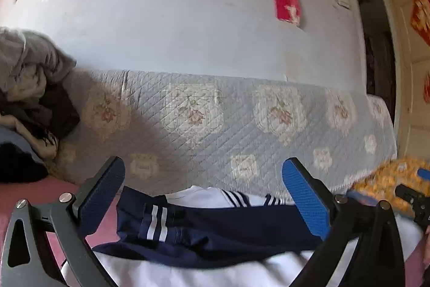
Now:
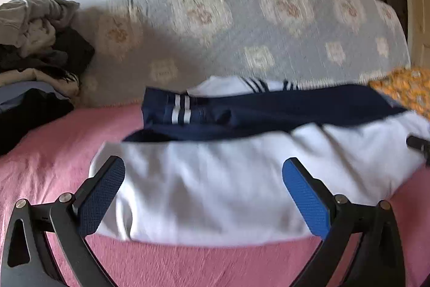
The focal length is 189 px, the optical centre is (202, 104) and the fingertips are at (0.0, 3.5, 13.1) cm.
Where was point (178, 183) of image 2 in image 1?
out of view
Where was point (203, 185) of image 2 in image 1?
out of view
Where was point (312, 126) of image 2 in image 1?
[289, 254]
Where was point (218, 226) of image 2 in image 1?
out of view
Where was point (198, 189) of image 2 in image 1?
out of view
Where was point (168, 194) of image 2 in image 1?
out of view
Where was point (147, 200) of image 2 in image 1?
out of view
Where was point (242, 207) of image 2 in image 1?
out of view
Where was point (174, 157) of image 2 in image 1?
[145, 278]
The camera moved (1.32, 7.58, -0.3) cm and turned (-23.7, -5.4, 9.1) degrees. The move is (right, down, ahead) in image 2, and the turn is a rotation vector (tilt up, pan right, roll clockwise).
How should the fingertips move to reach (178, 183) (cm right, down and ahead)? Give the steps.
Match in image 1: out of view, so can't triangulate
Depth ~ 18.7 cm
Right of the camera ~ -2.6 cm
Down from the camera ~ 8.5 cm
From the fingertips = (right, down, depth) - fingertips = (-2.6, 8.5, 18.7) - (0.0, 3.5, 13.1) = (-2.6, 5.0, 5.6) cm
Is that point where the fingertips would close? no
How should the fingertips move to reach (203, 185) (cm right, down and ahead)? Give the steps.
Match in image 1: out of view, so can't triangulate
Depth ~ 19.1 cm
Right of the camera ~ 0.1 cm
Down from the camera ~ 8.8 cm
From the fingertips = (right, down, depth) - fingertips = (0.1, 8.8, 19.1) - (0.0, 3.5, 13.1) = (0.1, 5.3, 6.0) cm
Is that point where the fingertips would close? no
